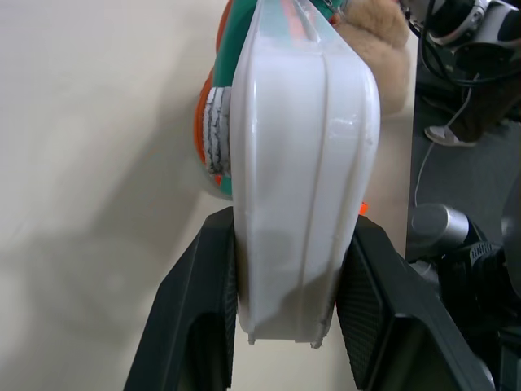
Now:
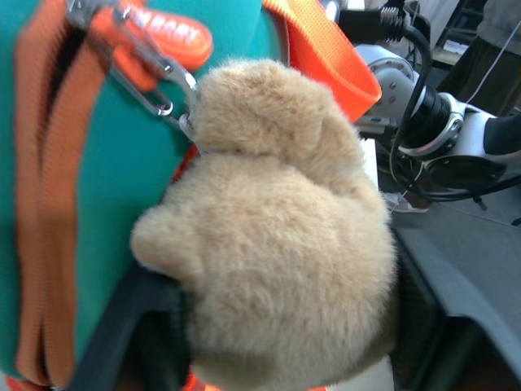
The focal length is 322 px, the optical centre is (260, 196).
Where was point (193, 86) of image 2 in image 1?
out of view
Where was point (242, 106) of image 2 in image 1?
out of view
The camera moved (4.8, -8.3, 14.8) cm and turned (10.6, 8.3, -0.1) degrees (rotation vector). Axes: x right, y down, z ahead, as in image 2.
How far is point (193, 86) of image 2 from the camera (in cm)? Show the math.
Same point in image 1: out of view, so can't triangulate
Depth by eye ~ 7.3 cm
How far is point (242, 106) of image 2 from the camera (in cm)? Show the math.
Same point in image 1: out of view, so can't triangulate
Depth by eye ~ 7.0 cm
